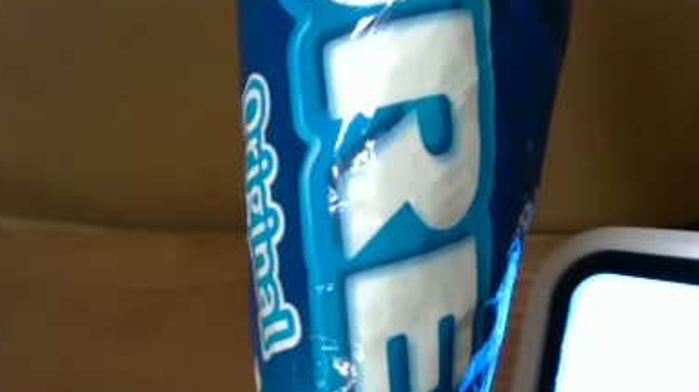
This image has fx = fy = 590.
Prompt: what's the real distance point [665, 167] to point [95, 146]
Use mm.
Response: 305 mm

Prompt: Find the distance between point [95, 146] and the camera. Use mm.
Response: 359 mm

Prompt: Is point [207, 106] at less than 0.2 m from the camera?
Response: No

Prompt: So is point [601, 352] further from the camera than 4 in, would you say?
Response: Yes

